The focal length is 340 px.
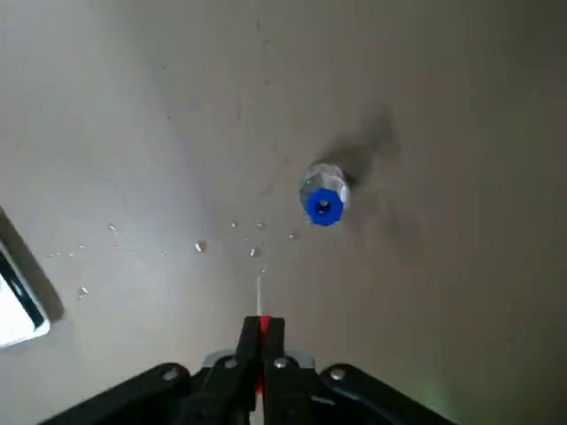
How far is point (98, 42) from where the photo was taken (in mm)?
392

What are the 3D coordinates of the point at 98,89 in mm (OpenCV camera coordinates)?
(-223, -149, 408)

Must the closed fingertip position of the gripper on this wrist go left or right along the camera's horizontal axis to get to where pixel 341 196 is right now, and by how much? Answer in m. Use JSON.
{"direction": "right", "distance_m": 0.064}

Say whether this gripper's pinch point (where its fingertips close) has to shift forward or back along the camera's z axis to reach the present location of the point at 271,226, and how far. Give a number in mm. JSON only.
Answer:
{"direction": "forward", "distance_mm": 290}

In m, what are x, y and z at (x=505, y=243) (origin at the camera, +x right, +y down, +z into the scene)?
(0.280, 0.037, 0.432)

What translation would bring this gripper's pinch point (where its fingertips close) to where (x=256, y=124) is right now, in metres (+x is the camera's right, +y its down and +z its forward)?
(-0.025, -0.161, 0.253)

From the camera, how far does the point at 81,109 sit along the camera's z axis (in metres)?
0.416

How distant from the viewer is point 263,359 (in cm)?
11.6

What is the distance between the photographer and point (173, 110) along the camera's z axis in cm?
41.0

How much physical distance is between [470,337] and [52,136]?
24.27 inches

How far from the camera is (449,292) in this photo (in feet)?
1.500

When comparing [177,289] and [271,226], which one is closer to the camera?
[271,226]

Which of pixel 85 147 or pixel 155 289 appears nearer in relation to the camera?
pixel 85 147

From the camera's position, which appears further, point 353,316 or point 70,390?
point 70,390

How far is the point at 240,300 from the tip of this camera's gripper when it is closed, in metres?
0.337

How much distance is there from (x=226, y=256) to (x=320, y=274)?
129mm

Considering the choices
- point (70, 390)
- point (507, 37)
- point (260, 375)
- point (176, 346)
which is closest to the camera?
point (260, 375)

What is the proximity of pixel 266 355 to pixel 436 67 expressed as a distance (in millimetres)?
377

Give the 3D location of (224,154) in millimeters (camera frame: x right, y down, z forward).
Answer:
(-74, -73, 421)

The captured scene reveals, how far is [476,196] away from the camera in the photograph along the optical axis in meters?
0.417

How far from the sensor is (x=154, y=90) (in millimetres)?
404

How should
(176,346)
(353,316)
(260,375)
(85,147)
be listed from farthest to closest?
(176,346)
(353,316)
(85,147)
(260,375)

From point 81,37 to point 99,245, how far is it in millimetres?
260

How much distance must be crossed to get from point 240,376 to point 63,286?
500 mm

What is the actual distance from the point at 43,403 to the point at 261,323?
0.630 meters

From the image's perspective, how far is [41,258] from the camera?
18.95 inches

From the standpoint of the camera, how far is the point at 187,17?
1.241ft
